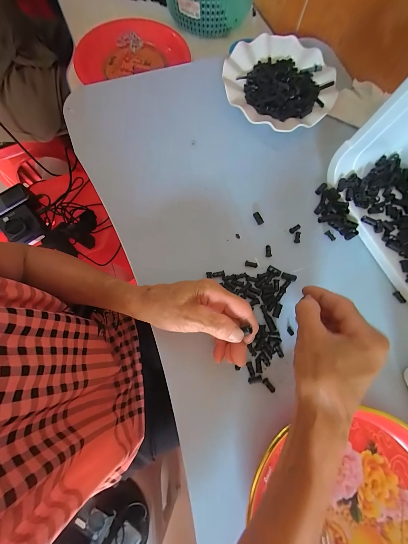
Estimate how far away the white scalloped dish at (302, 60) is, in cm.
33.5
